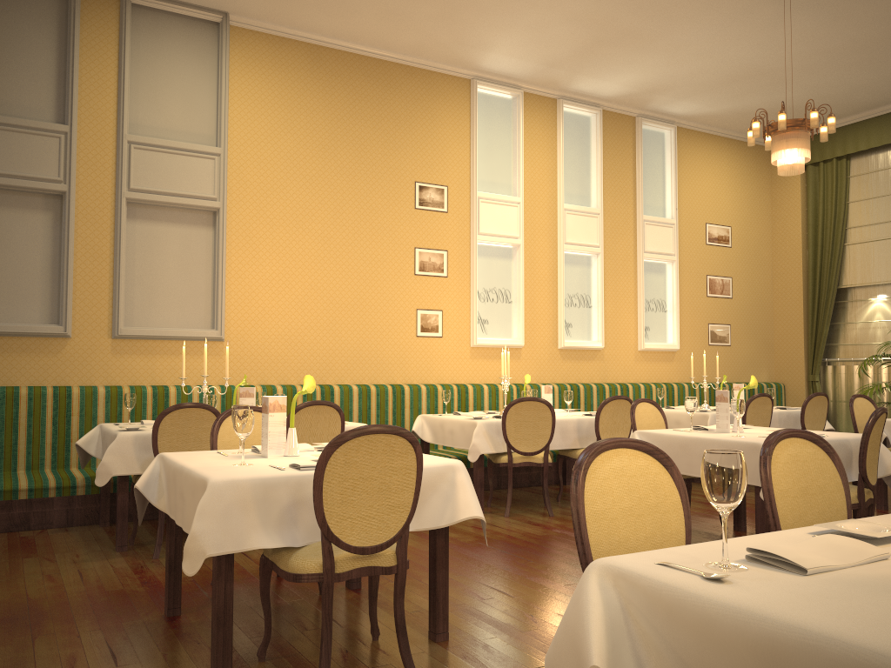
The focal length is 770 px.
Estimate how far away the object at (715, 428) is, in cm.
528.6
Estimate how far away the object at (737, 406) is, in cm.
506.1
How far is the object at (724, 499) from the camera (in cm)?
153.0
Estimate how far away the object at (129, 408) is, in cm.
570.4
